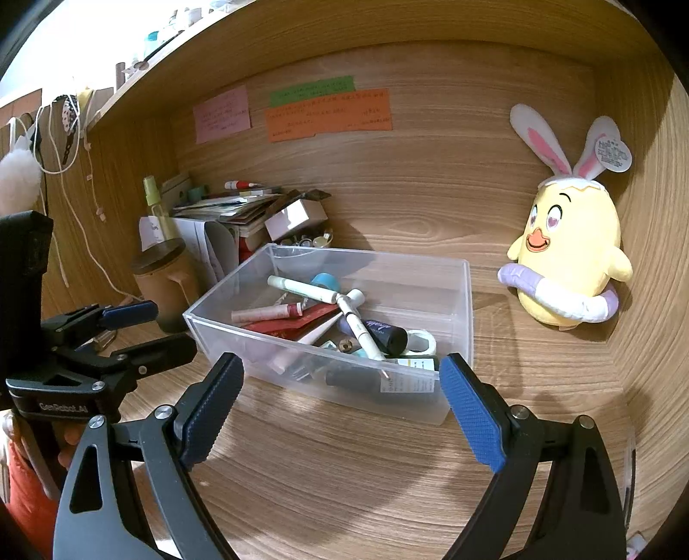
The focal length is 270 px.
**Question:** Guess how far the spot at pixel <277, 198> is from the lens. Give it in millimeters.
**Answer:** 397 mm

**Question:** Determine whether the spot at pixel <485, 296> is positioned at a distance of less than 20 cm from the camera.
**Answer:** no

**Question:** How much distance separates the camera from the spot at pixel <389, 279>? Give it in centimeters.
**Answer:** 31.1 cm

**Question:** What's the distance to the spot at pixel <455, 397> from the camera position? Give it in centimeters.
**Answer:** 9.3 cm

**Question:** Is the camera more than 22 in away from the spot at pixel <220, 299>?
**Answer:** no

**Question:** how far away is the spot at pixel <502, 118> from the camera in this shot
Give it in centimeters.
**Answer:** 25.3 cm

